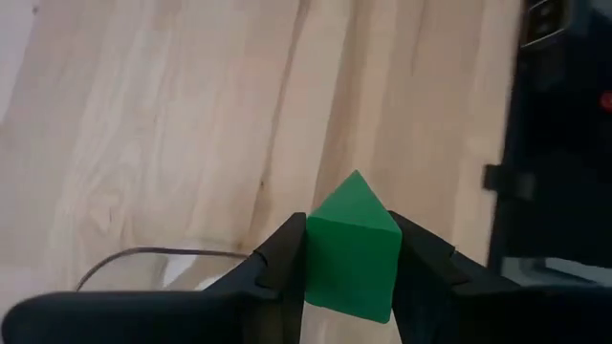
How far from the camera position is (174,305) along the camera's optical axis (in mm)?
35

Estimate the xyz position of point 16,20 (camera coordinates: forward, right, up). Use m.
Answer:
(0.223, -0.211, 0.112)

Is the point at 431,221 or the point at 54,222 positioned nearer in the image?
the point at 54,222

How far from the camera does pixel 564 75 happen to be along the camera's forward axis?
1.119 feet

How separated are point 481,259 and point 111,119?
1.158ft

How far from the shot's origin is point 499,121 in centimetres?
31.9

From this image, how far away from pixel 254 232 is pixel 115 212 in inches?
4.17

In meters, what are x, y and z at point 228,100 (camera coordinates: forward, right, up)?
(0.256, -0.066, 0.062)

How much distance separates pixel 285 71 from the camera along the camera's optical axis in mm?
268

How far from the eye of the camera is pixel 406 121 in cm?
29.4

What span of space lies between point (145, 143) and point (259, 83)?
103 millimetres

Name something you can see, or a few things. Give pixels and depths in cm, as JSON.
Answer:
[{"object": "green block", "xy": [352, 250], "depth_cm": 9.0}]

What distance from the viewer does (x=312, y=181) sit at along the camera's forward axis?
0.269 metres

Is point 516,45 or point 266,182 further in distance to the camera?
point 516,45

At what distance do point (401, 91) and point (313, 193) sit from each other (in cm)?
13.0

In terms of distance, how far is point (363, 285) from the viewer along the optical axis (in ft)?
0.296

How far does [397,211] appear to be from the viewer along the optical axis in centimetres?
28.7

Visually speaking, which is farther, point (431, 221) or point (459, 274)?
point (431, 221)
